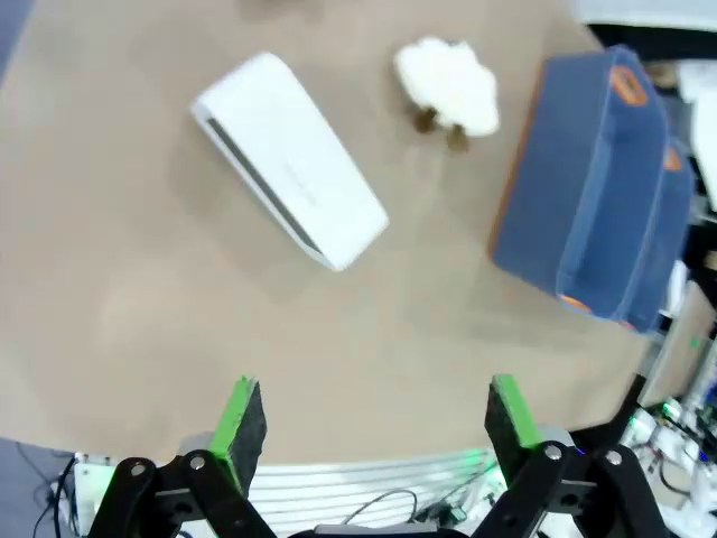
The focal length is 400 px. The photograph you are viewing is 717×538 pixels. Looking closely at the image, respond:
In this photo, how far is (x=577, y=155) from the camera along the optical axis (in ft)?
1.081

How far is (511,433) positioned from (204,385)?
9.93 inches

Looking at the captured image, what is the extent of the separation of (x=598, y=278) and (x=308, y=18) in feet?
1.484

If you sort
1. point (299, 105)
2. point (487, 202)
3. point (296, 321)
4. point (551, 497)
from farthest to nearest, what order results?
1. point (487, 202)
2. point (296, 321)
3. point (299, 105)
4. point (551, 497)

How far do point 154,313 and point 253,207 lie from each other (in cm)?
10.4

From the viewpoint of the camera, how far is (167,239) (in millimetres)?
250

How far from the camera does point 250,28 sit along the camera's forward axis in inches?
9.11

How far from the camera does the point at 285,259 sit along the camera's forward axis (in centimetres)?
30.0

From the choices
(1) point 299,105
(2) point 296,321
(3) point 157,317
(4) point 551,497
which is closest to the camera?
(4) point 551,497

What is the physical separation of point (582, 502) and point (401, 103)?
30.7 centimetres

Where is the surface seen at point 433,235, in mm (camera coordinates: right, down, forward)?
(61, -50, 367)

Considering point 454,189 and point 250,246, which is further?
point 454,189

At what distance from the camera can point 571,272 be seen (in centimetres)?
50.3

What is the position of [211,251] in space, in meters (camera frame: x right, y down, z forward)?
(-0.109, -0.027, 0.269)

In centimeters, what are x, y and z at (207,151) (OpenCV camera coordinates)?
(-10.6, -9.3, 24.6)

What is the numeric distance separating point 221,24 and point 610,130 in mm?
513

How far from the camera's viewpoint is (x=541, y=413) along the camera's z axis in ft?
1.970

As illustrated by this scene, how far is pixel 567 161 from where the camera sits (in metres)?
0.339

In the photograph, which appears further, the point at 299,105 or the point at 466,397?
the point at 466,397

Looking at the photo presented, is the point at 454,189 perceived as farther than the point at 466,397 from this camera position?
No

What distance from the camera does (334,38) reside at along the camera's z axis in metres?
0.264

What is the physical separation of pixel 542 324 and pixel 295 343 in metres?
0.352

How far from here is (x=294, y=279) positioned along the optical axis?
0.309 m
